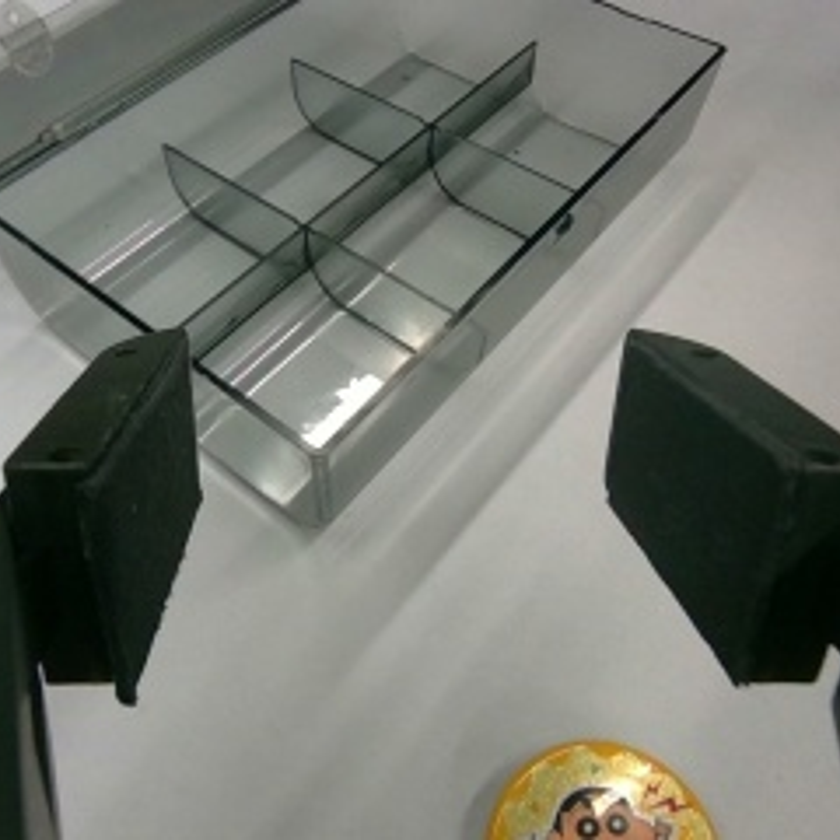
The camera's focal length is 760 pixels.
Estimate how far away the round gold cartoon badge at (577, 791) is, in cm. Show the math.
Physical span ≈ 3.5 cm
Opposite edges: (505, 791), (691, 791)
Span in pixels = 691 − 505 = 186 px
Distance from the camera = focal length × physical span / span in pixels = 760 × 3.5 / 186 = 14.3 cm
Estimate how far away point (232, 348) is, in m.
0.22
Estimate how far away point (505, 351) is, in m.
0.22
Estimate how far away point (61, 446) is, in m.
0.08
